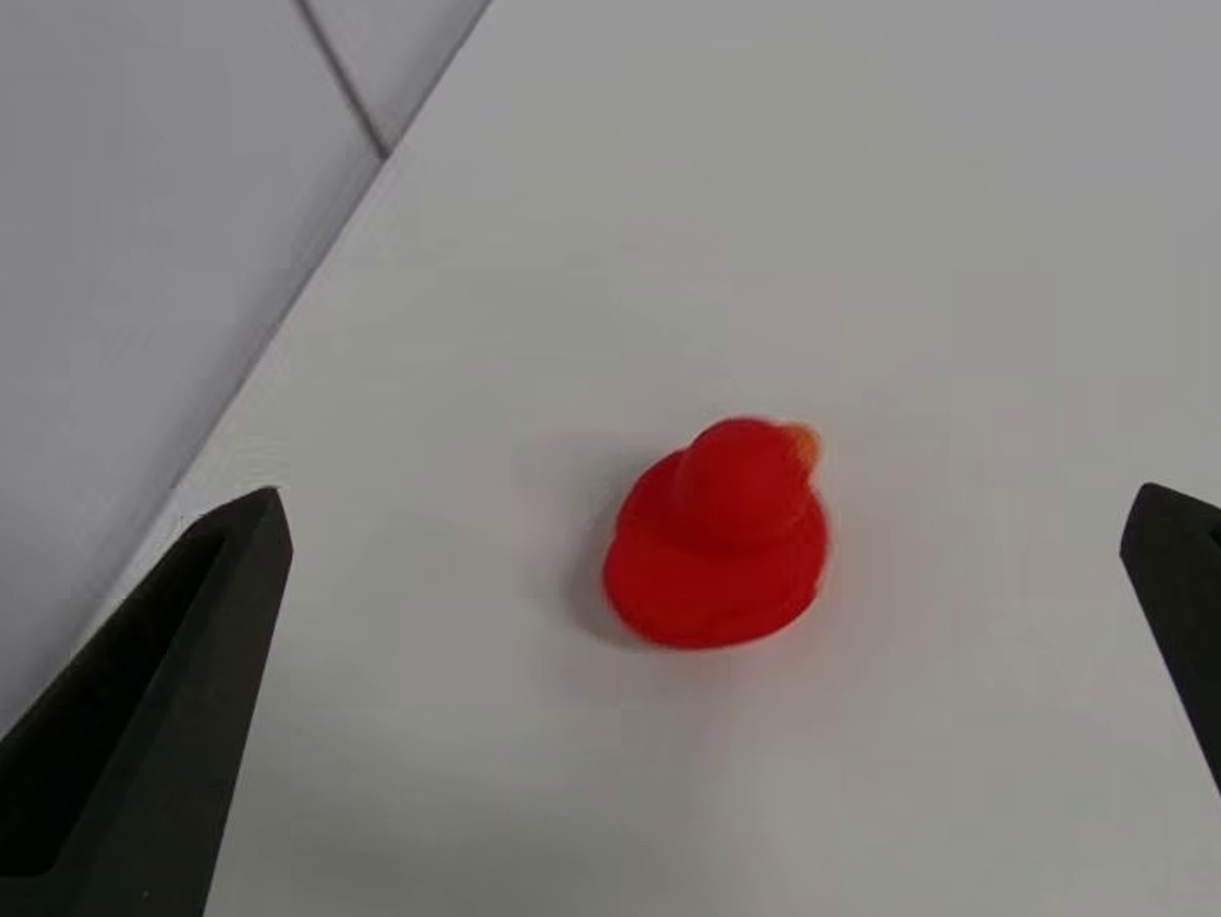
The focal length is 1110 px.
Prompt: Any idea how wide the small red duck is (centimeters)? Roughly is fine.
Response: around 4 centimetres

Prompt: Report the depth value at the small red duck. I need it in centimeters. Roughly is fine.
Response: around 23 centimetres

